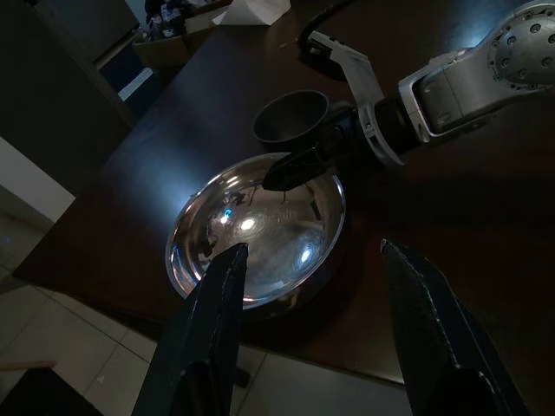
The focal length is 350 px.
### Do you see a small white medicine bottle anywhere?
No

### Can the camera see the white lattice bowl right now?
No

